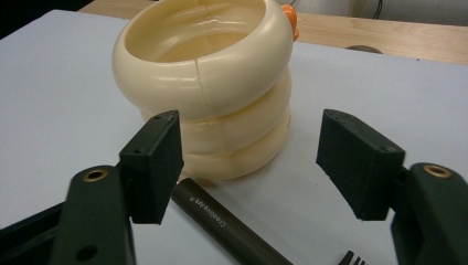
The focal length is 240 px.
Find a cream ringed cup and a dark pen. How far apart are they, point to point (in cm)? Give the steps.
Cream ringed cup: at (206, 83), depth ≈ 10.8 cm
Dark pen: at (230, 224), depth ≈ 14.1 cm
Offset across the image ≈ 7.7 cm
Depth offset = 14.1 − 10.8 = 3.3 cm
Straight-line distance = √(offset across the image² + depth offset²) = √(7.7² + 3.3²) = 8.4 cm
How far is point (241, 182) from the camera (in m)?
0.175
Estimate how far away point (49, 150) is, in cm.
22.8
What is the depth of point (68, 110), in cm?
26.1
